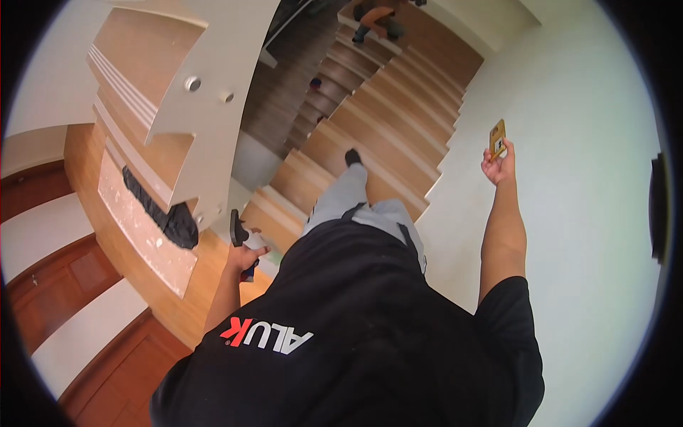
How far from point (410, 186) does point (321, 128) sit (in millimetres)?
716

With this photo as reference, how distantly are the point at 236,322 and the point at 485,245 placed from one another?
40.8 centimetres

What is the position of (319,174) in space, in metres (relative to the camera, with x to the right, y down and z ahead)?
(-0.076, -0.199, 1.258)

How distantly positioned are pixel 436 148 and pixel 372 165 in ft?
2.342

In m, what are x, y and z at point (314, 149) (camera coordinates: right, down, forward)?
(-0.112, -0.377, 1.341)

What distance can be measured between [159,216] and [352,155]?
1121mm

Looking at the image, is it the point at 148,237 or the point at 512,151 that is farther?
the point at 148,237

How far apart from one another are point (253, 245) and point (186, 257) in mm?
803

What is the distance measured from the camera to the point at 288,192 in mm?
1213

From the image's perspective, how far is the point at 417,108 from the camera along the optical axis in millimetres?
1717

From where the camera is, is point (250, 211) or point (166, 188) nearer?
point (166, 188)

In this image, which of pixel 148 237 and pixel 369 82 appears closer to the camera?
pixel 148 237

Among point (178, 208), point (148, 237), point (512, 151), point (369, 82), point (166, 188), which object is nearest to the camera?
point (512, 151)

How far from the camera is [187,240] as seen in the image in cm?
80.1

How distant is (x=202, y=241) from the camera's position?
1.004 meters

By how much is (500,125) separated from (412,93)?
1564mm

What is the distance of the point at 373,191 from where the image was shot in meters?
1.346

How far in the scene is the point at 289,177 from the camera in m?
1.230

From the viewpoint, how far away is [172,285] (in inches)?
44.72

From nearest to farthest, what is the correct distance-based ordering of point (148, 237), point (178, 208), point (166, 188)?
point (166, 188)
point (178, 208)
point (148, 237)

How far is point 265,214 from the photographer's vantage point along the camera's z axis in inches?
41.97

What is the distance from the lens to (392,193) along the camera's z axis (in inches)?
55.14

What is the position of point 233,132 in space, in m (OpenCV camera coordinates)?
(-0.343, -0.267, 0.675)
